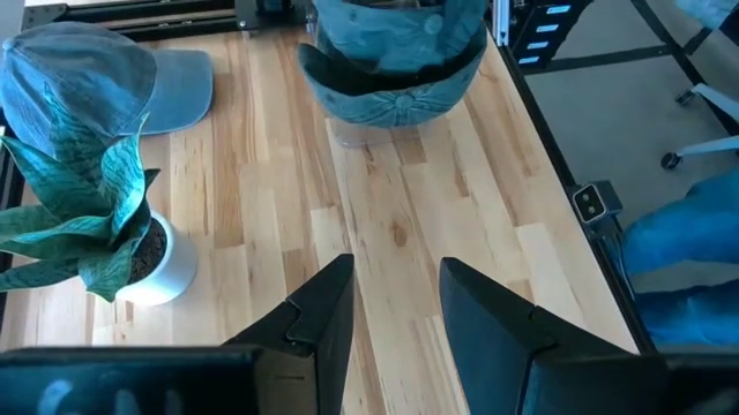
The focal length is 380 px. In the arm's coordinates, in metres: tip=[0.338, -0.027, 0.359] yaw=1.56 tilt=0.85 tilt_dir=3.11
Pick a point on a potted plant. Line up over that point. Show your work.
Potted plant: pixel (104, 219)
Spot straight below the gripper: (374, 379)
Error right in the image ≈ -0.228 m
Error up in the image ≈ 0.104 m
Image right, in the arm's axes = (cos(yaw), sin(yaw)) = (cos(1.56), sin(1.56)) = (0.011, 1.000)
Image up, in the arm's axes = (-sin(yaw), cos(yaw)) = (-1.000, 0.011)
Move = error right × image right + error up × image up = -0.228 × (0.011, 1.000) + 0.104 × (-1.000, 0.011) = (-0.107, -0.227) m
Target = tip + move = (0.338, -0.027) + (-0.107, -0.227) = (0.231, -0.254) m
Distance to move = √((-0.107)² + (-0.227)²) = 0.251 m
Lined up already (within 0.02 m)? 0.251 ≥ 0.02, so no
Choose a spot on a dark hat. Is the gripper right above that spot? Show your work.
Dark hat: pixel (397, 58)
Spot straight below the gripper: (374, 379)
Error right in the image ≈ 0.016 m
Error up in the image ≈ 0.261 m
Image right, in the arm's axes = (cos(yaw), sin(yaw)) = (cos(1.56), sin(1.56)) = (0.011, 1.000)
Image up, in the arm's axes = (-sin(yaw), cos(yaw)) = (-1.000, 0.011)
Move = error right × image right + error up × image up = 0.016 × (0.011, 1.000) + 0.261 × (-1.000, 0.011) = (-0.261, 0.019) m
Target = tip + move = (0.338, -0.027) + (-0.261, 0.019) = (0.077, -0.008) m
Distance to move = √((-0.261)² + 0.019²) = 0.262 m
Lined up (within 0.02 m)? 0.262 ≥ 0.02, so no
